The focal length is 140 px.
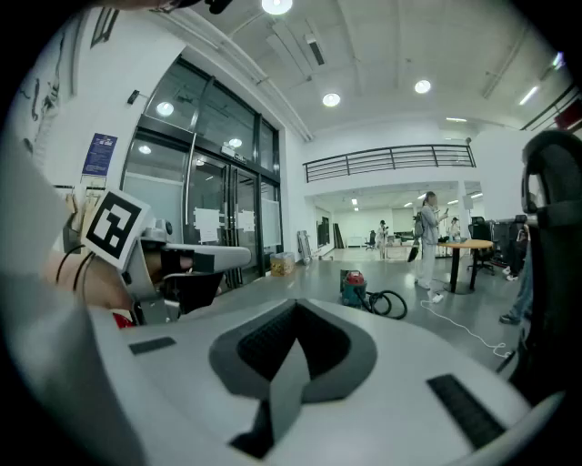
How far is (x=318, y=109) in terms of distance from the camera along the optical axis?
3802mm

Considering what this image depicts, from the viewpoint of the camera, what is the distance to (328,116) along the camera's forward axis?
411.8 centimetres

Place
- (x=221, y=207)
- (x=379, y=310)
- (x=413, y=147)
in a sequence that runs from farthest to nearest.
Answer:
1. (x=413, y=147)
2. (x=221, y=207)
3. (x=379, y=310)

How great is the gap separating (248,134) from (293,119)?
1.93 meters

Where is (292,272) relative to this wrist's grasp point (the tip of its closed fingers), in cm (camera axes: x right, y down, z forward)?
(-13.4, 104.2, 343.4)

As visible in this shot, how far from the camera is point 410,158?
3.44 meters

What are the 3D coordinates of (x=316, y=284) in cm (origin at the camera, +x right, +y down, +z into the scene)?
(36.4, 105.8, 261.3)

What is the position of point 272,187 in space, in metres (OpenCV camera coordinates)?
(-0.756, -1.296, 3.952)

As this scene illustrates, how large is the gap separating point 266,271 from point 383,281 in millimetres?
2662

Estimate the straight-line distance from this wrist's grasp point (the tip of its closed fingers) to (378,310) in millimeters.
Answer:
1965

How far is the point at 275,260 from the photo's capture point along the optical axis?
3.32 meters

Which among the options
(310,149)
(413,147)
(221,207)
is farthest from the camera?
(310,149)

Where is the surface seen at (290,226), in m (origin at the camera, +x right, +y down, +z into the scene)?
(-0.209, -0.151, 4.003)

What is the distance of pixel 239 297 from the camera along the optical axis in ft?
6.91

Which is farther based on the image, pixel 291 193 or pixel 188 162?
pixel 291 193

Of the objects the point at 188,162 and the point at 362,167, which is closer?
the point at 188,162

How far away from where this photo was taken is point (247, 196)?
9.703ft

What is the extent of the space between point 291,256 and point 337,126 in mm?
5125

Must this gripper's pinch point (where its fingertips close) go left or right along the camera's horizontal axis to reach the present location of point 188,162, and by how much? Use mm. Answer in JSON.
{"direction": "left", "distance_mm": 1703}

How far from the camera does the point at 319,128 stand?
4.64 meters

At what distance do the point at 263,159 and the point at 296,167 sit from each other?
128.1 centimetres

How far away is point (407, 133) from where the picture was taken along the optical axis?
3404 millimetres

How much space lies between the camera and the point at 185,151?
171.8 centimetres

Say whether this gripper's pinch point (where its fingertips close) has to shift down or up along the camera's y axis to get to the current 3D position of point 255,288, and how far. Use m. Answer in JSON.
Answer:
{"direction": "down", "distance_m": 1.070}

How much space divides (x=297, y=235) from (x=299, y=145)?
3.52m

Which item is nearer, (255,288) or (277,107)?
(255,288)

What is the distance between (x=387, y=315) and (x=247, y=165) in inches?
144.47
